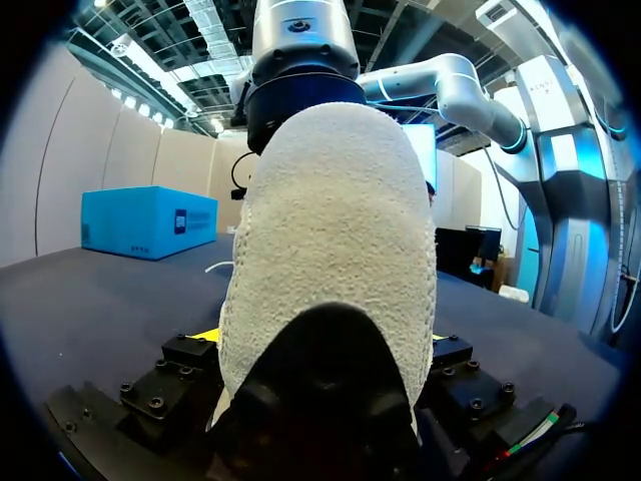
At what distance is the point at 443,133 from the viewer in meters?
3.54

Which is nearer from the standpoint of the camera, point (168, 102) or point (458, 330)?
point (458, 330)

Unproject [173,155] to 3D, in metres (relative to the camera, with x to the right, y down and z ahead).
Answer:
(-1.703, -1.050, 1.898)

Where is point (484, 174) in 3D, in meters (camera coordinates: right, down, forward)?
(2.517, -1.072, 2.366)

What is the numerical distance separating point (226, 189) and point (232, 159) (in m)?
0.39

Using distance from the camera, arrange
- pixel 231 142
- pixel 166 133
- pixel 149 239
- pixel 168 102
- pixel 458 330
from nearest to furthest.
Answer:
1. pixel 458 330
2. pixel 149 239
3. pixel 166 133
4. pixel 231 142
5. pixel 168 102

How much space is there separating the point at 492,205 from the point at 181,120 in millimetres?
7110

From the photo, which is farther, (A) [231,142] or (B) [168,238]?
(A) [231,142]

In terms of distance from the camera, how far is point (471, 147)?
10.055 ft

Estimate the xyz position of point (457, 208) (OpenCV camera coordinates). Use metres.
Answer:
(1.759, -0.462, 2.255)

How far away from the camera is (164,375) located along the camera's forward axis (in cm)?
4.6

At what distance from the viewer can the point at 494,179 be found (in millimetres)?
2191

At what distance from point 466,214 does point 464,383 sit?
9.907ft

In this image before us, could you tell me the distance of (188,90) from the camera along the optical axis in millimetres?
3362

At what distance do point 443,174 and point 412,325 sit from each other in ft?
8.79

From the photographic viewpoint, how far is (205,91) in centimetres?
363.7

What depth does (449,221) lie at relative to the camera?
7.309 feet

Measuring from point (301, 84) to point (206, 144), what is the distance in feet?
9.13

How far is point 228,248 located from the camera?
1.800 feet

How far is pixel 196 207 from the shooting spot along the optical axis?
48.4 cm

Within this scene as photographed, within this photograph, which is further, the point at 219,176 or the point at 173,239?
the point at 219,176

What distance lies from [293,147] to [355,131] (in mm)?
20

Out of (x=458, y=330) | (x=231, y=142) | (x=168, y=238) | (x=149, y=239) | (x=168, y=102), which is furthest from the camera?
(x=168, y=102)
